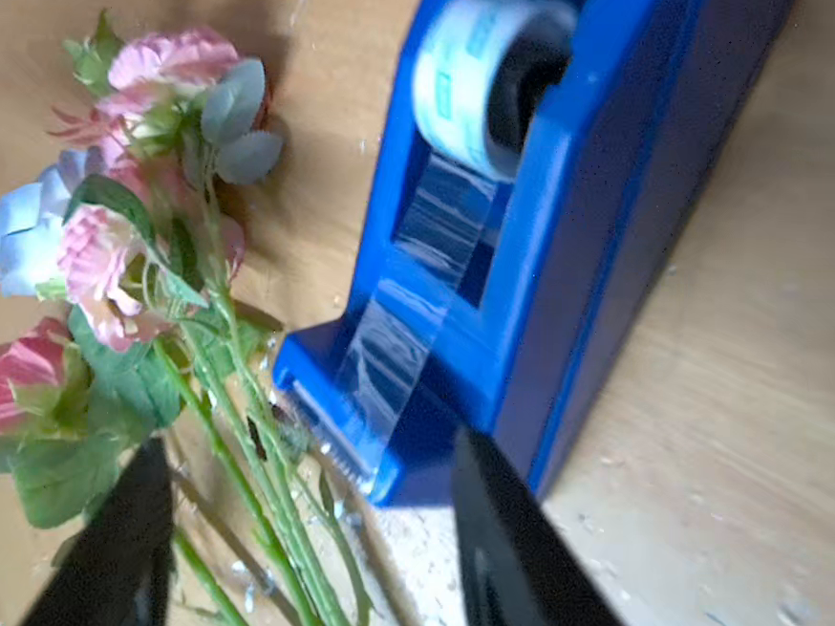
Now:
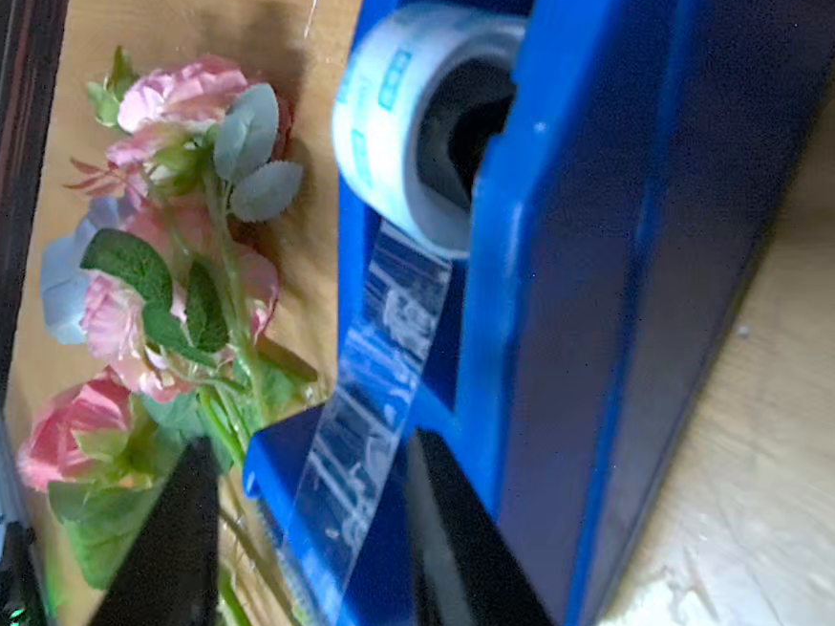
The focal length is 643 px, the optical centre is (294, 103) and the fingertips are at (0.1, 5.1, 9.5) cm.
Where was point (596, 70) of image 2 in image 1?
[636, 43]
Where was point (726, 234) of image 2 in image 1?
[674, 194]
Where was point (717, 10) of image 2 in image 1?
[706, 20]
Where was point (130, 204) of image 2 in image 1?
[104, 158]
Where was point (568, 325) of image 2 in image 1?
[573, 248]
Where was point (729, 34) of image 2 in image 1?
[707, 37]
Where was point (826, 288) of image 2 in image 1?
[734, 236]
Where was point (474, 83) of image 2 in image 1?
[526, 50]
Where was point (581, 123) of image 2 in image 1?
[617, 83]
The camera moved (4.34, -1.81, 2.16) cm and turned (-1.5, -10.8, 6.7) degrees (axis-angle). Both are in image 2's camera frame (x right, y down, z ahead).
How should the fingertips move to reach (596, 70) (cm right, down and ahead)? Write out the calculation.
In image 1: (636, 43)
Lens distortion: small
With the camera's turn undone = (636, 43) rotated by (1.5, 10.8, -6.7) degrees = (800, -36)
Parallax in x = 800 - 596 = 204 px
Pixels from centre = 800 - 294 = 506 px
Depth = (focal length * move right - pixels from centre * move ahead) / parallax = (643 * 4.34 - 506 * 2.16) / 204 = (2790.62 - 1092.96) / 204 = 1697.66 / 204 = 8.3 cm
Right of the camera = (x - centre x) * depth / focal length = (596 - 294) * 8.3 / 643 = 3.9 cm
Down from the camera = (y - centre y) * depth / focal length = (70 - 103) * 8.3 / 643 = -0.4 cm
From the fingertips = (right, down, depth) - fingertips = (3.9, -0.4, 8.3) - (0.1, 5.1, 9.5) = (3.8, -5.5, -1.2) cm
Between the fingers? no
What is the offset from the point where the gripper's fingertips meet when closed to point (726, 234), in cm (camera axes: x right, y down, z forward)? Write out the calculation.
In image 1: (674, 194)
Lens distortion: small
With the camera's turn undone = (674, 194) rotated by (1.5, 10.8, -6.7) degrees = (868, 130)
Parallax in x = 868 - 726 = 142 px
Pixels from centre = 868 - 294 = 574 px
Depth = (focal length * move right - pixels from centre * move ahead) / parallax = (643 * 4.34 - 574 * 2.16) / 142 = (2790.62 - 1239.84) / 142 = 1550.78 / 142 = 10.9 cm
Right of the camera = (x - centre x) * depth / focal length = (726 - 294) * 10.9 / 643 = 7.3 cm
Down from the camera = (y - centre y) * depth / focal length = (234 - 103) * 10.9 / 643 = 2.2 cm
From the fingertips = (right, down, depth) - fingertips = (7.3, 2.2, 10.9) - (0.1, 5.1, 9.5) = (7.2, -2.9, 1.4) cm
Between the fingers? no
